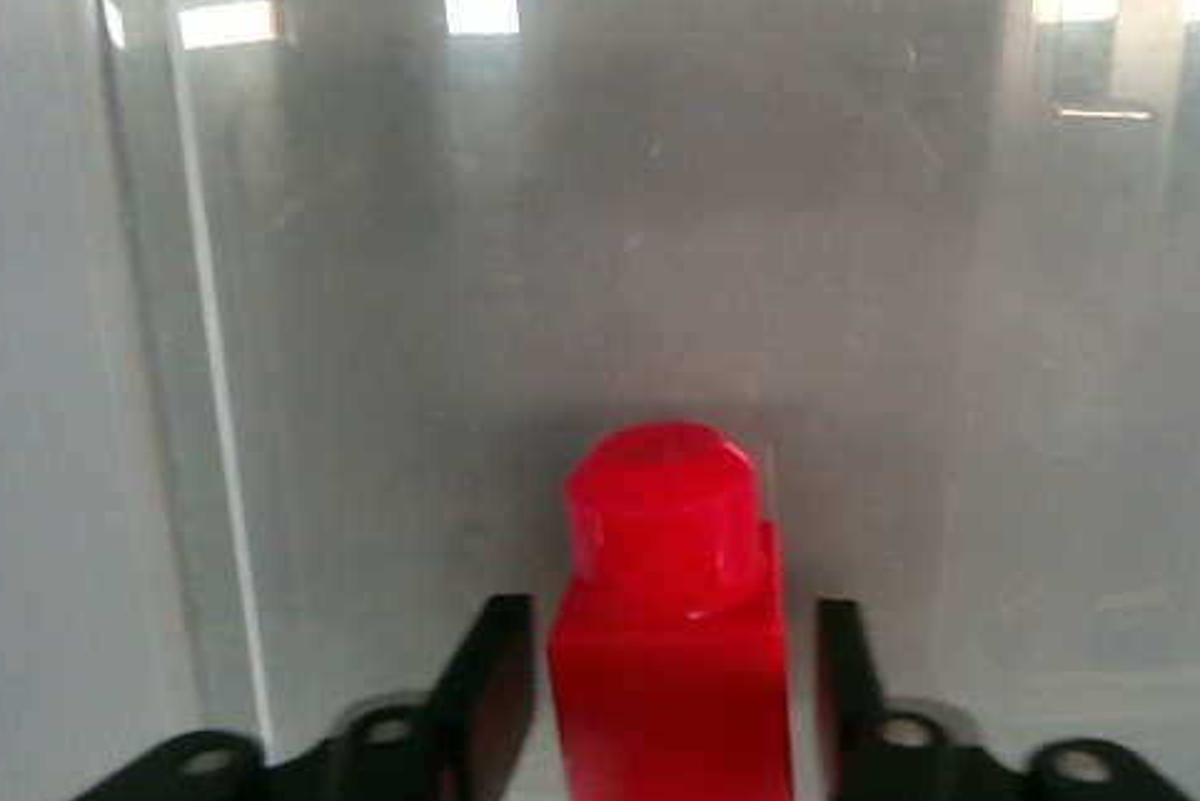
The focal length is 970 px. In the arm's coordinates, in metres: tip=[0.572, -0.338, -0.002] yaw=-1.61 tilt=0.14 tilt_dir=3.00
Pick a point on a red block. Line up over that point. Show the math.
Red block: pixel (669, 724)
Going straight down, the gripper lands at: (670, 688)
Offset right in the picture ≈ 0.003 m
Offset up in the picture ≈ 0.018 m (measured parallel to the ground, though from here the point appears below the landing spot)
Picture right, in the arm's axes = (cos(yaw), sin(yaw)) = (cos(-1.61), sin(-1.61)) = (-0.039, -0.999)
Picture up, in the arm's axes = (-sin(yaw), cos(yaw)) = (0.999, -0.039)
Move = offset right · picture right + offset up · picture up = 0.003 · (-0.039, -0.999) + 0.018 · (0.999, -0.039) = (0.018, -0.004) m
New position = tip + move = (0.572, -0.338) + (0.018, -0.004) = (0.590, -0.342) m
Length of the move = √(0.018² + (-0.004)²) = 0.018 m
Lined up before moving (within 0.02 m)? 0.018 < 0.02, so yes
